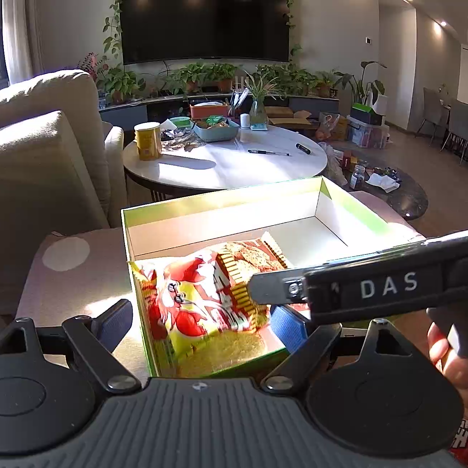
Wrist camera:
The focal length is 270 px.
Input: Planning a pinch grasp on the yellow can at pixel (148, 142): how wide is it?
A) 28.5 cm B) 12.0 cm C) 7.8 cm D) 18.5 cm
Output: C
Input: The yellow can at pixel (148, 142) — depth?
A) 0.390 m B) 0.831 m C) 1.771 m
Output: B
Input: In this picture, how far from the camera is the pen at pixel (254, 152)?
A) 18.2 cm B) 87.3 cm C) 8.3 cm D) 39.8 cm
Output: B
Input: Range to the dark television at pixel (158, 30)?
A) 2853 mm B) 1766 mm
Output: B
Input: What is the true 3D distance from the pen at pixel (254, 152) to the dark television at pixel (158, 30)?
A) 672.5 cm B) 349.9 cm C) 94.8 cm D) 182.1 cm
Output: D
